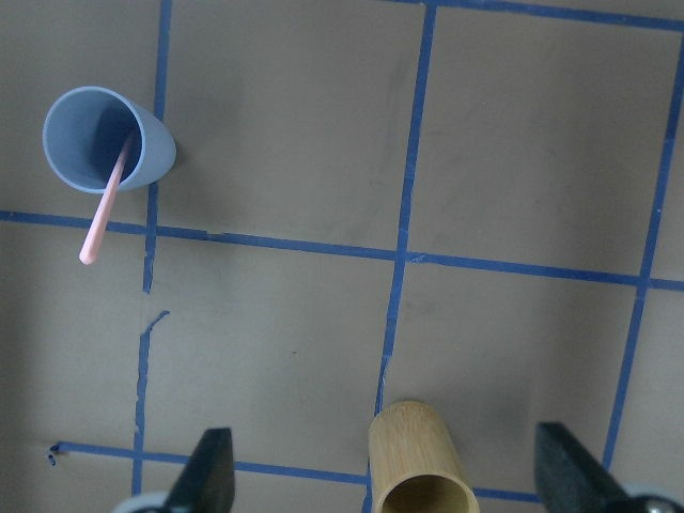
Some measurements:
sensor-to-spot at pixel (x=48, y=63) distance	47 centimeters
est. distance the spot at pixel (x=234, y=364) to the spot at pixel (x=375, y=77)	31 centimeters
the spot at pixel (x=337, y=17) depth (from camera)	46 centimeters
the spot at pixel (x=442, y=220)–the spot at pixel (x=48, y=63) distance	41 centimeters
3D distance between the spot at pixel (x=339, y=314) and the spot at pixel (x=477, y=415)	18 centimeters
